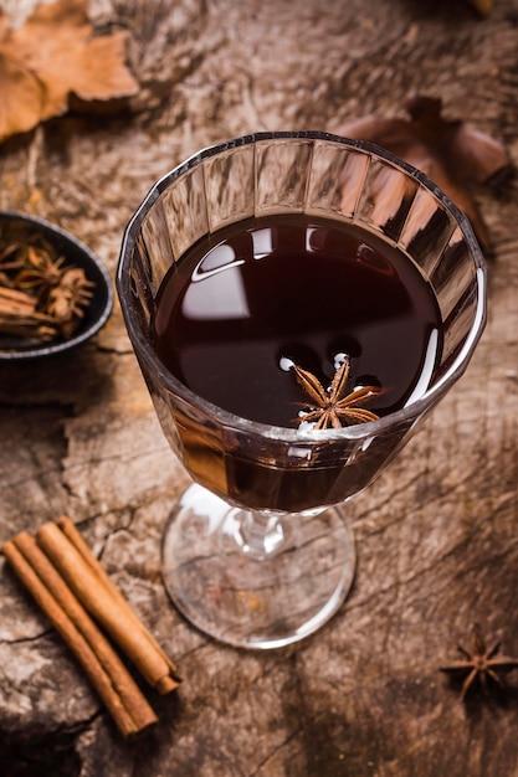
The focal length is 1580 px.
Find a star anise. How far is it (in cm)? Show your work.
Position in the image: (334, 400)
Endpoints: (297, 380), (378, 416)
Apparent span = √((378 - 297)² + (416 - 380)²) = 89 px
Actual span ≈ 2.4 cm
Distance = focal length × actual span / apparent span = 1580 × 2.4 / 89 = 42.6 cm
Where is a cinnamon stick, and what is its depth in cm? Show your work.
Position in the image: (121, 601)
Endpoints: (62, 515), (177, 687)
Apparent span = √((177 - 62)² + (687 - 515)²) = 207 px
Actual span ≈ 6.5 cm
Distance = focal length × actual span / apparent span = 1580 × 6.5 / 207 = 49.6 cm
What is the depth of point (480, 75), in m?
0.598
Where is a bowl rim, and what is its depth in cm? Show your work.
Position in the image: (285, 431)
Endpoints: (121, 257), (478, 336)
Apparent span = √((478 - 121)² + (336 - 257)²) = 366 px
Actual span ≈ 9.4 cm
Distance = focal length × actual span / apparent span = 1580 × 9.4 / 366 = 40.6 cm
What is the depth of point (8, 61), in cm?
57.2
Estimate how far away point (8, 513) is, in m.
0.509
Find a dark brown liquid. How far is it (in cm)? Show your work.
Position in the image: (295, 315)
Endpoints: (155, 315), (439, 315)
Apparent span = 439 - 155 = 284 px
Actual span ≈ 8.1 cm
Distance = focal length × actual span / apparent span = 1580 × 8.1 / 284 = 45.1 cm
